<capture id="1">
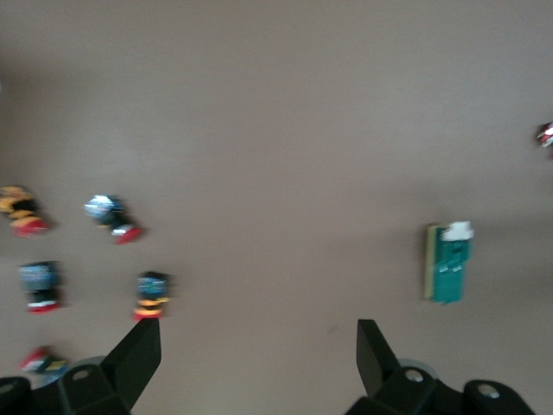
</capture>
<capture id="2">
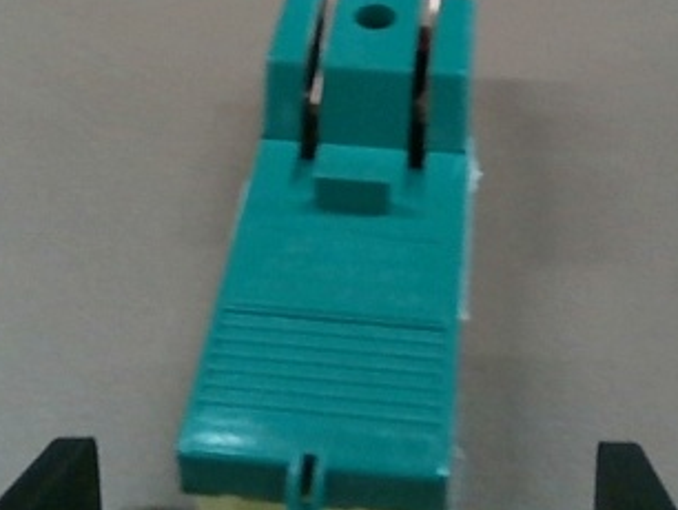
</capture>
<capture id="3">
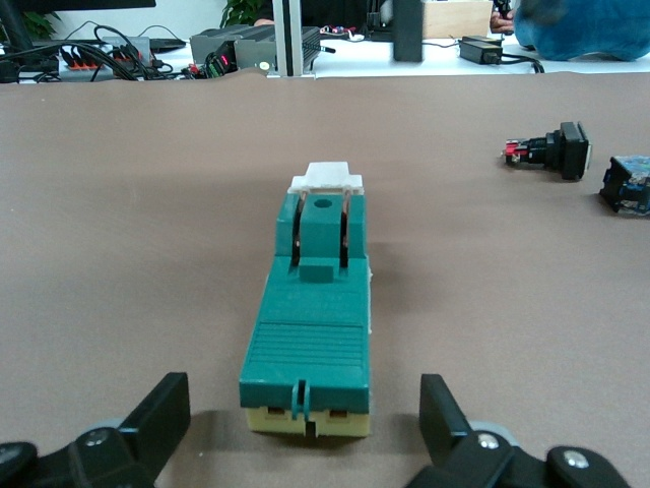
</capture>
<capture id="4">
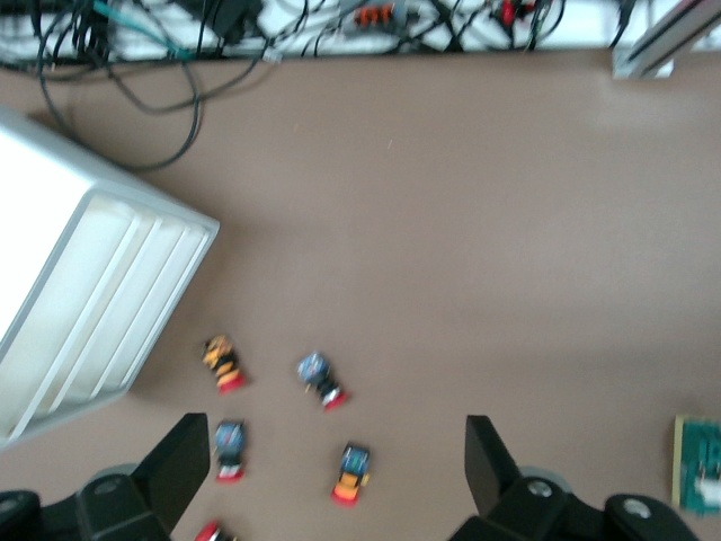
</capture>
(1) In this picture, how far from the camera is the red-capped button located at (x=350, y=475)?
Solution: roughly 59.4 centimeters
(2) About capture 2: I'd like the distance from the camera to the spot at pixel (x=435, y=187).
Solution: roughly 16.6 centimeters
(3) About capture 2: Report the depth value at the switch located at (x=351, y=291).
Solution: roughly 15.2 centimeters
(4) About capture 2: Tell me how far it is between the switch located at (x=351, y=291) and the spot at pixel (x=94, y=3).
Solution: roughly 15.4 centimeters
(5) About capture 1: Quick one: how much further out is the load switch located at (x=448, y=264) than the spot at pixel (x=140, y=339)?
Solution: roughly 38.3 centimeters
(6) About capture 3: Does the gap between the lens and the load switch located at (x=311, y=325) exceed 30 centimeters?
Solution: no
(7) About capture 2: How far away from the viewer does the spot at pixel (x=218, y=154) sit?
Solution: roughly 21.7 centimeters
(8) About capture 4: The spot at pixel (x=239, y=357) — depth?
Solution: roughly 63.1 centimeters
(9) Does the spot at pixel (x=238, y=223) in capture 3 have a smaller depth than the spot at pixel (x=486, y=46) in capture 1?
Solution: yes
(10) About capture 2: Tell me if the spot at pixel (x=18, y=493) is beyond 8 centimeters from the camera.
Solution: yes
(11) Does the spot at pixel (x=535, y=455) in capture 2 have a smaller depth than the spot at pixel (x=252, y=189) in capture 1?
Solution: yes
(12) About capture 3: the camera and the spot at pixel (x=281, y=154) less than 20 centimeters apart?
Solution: no
